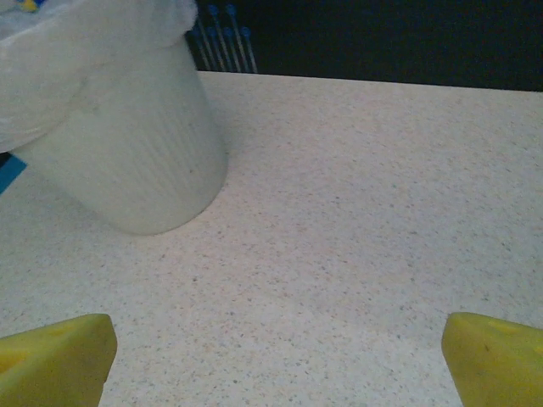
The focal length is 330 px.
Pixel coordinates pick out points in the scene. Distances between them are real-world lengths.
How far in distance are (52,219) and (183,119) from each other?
336 mm

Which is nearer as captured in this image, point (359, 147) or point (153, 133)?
point (153, 133)

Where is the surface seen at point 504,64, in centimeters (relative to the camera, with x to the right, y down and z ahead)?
(33.7, -20.7, 47.8)

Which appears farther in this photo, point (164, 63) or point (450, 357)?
point (164, 63)

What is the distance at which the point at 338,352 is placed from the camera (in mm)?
352

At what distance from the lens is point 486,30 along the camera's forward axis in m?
0.452

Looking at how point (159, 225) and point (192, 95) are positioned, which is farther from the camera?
point (159, 225)

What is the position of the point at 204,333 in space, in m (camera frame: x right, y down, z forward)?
(-0.081, 0.150, 0.392)

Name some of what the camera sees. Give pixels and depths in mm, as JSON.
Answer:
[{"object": "whitish bin", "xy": [126, 144], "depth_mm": 341}]

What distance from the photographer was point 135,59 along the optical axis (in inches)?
11.70

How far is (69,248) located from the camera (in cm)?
50.6

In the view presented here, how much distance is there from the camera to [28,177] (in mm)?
624

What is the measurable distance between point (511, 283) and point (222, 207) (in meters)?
0.367

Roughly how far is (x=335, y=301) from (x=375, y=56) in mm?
399

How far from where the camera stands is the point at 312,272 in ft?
1.337

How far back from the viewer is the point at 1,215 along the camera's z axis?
1.900 ft

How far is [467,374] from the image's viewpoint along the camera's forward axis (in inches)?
3.28

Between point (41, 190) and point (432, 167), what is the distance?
0.654 metres
